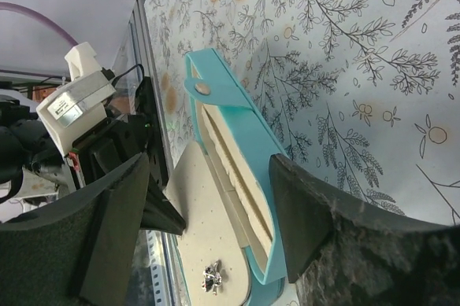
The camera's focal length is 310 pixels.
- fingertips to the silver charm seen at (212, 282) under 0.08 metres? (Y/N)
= N
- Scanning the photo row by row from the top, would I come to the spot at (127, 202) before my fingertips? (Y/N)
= N
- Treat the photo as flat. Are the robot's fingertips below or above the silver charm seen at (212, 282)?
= above
